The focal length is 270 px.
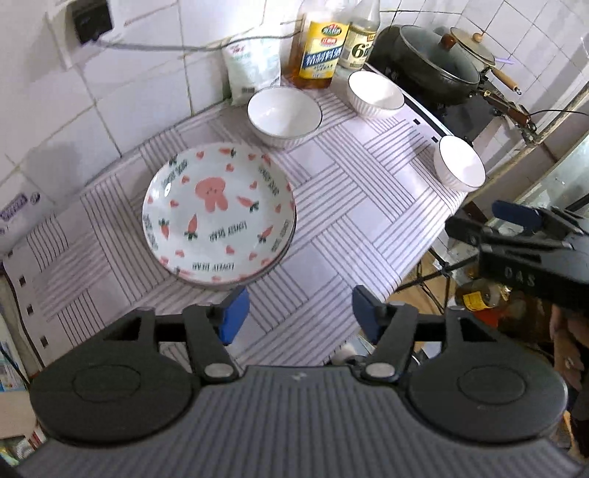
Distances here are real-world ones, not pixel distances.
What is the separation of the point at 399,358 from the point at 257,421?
0.133ft

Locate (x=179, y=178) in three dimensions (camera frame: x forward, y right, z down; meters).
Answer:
(0.352, -0.161, -0.069)

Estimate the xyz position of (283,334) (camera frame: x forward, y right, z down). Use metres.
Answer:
(0.328, -0.016, 0.134)

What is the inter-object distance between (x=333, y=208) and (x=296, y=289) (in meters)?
0.134

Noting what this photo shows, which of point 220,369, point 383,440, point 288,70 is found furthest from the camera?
point 288,70

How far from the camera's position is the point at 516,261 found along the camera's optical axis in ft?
0.372

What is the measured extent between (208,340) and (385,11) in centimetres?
78.1

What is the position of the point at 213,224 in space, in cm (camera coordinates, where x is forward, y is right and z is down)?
(34.3, -10.7, -0.6)

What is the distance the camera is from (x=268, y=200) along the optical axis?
364 mm

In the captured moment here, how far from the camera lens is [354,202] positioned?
1.363 feet

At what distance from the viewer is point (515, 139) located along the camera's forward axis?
92.4cm

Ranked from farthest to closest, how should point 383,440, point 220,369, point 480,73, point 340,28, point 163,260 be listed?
1. point 480,73
2. point 340,28
3. point 163,260
4. point 220,369
5. point 383,440

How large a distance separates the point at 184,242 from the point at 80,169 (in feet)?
0.750

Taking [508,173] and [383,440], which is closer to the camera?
[383,440]

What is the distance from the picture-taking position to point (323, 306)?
348 millimetres

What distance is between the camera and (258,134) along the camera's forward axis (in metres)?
0.385

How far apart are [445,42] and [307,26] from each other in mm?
375

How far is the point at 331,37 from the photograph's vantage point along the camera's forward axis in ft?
1.267

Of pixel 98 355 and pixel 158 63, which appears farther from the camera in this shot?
pixel 158 63

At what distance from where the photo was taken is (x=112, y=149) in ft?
1.170

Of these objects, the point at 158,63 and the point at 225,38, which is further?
the point at 225,38

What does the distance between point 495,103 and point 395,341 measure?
68.5 centimetres

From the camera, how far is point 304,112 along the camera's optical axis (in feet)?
1.392
